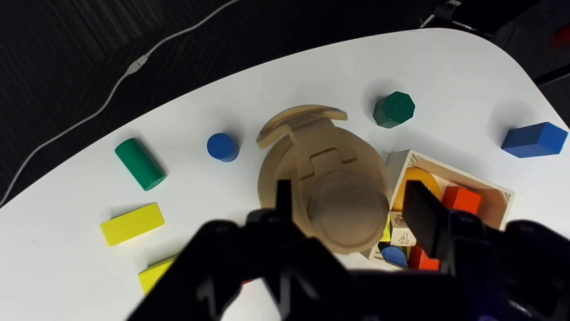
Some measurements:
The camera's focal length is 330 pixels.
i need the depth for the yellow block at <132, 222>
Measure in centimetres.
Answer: That's 40.0 centimetres.
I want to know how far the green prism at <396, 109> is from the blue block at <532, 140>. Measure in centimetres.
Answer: approx 16.6 centimetres
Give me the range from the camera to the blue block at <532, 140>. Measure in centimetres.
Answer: Estimated at 39.0 centimetres.
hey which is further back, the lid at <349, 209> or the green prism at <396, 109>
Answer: The green prism is further away.
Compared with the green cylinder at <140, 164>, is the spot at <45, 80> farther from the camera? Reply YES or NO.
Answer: YES
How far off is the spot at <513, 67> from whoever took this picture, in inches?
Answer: Around 17.5 inches.
